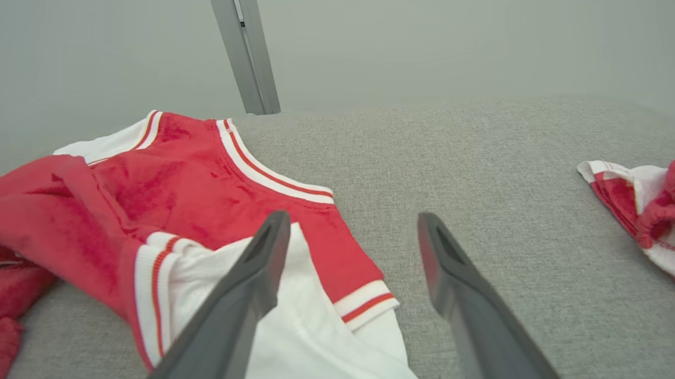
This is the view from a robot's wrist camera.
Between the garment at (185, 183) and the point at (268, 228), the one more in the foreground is the point at (268, 228).
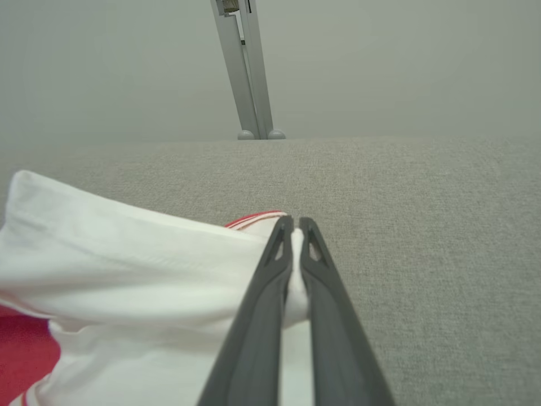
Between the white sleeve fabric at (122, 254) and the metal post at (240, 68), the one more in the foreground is the white sleeve fabric.
